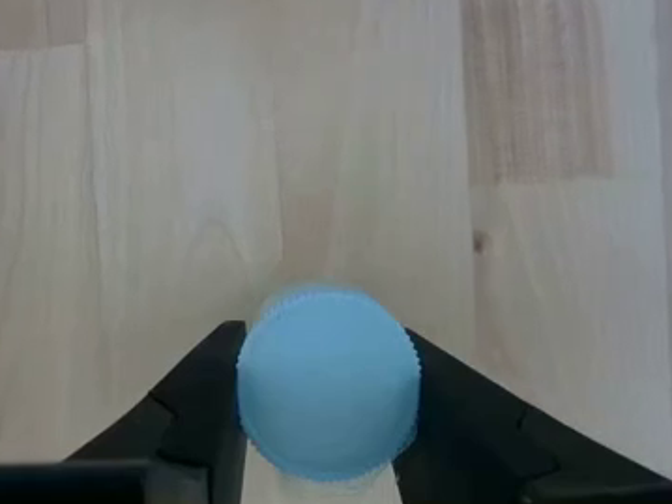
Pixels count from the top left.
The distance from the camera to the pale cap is 8 cm.
